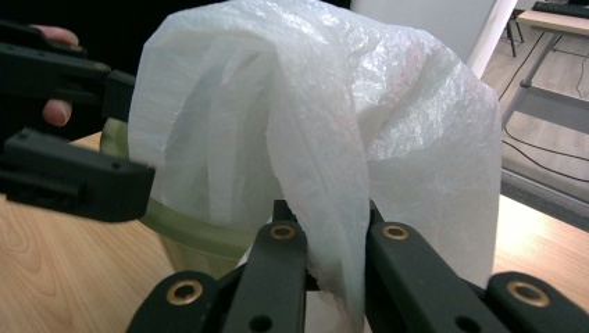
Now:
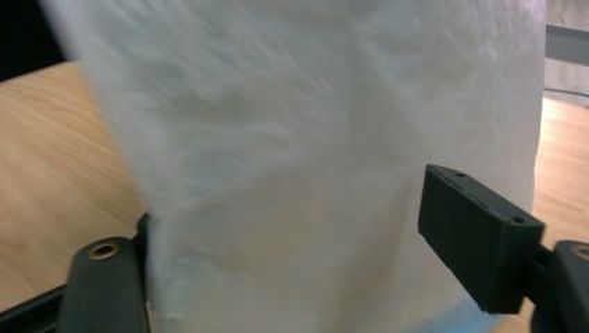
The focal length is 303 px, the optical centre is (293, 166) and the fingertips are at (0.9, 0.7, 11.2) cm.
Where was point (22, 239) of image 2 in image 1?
[70, 315]
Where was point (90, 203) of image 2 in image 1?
[126, 286]
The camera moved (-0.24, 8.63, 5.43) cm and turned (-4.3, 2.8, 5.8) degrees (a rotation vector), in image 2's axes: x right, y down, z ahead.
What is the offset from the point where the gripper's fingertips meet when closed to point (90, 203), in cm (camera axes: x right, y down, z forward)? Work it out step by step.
Match in image 1: (126, 286)
Lens distortion: small
Corrected for the turn = (126, 286) rotated by (4.3, -2.8, -5.8) degrees = (123, 280)
Parallax in y = 280 − 203 = 77 px
Pixels from centre = 280 − 166 = 114 px
Depth = (focal length × move down − pixels from centre × move ahead) / parallax = (303 × 8.63 − 114 × 5.43) / 77 = (2614.89 − 619.02) / 77 = 1995.87 / 77 = 25.9 cm
Right of the camera = (x − centre x) × depth / focal length = (90 − 293) × 25.9 / 303 = -17.4 cm
Down from the camera = (y − centre y) × depth / focal length = (203 − 166) × 25.9 / 303 = 3.2 cm
From the fingertips = (right, down, depth) − fingertips = (-17.4, 3.2, 25.9) − (0.9, 0.7, 11.2) = (-18.3, 2.5, 14.7) cm
Between the fingers? no
